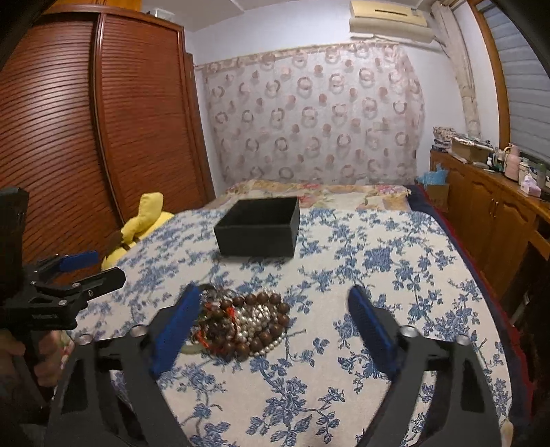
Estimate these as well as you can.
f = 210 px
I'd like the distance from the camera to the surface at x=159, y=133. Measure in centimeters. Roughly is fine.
100
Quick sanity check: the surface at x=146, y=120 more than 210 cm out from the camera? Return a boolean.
False
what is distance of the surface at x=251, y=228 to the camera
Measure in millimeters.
321
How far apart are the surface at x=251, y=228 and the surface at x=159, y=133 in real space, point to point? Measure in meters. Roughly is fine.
1.08
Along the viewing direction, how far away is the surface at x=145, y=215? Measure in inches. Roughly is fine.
27
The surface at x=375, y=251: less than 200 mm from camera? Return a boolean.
False
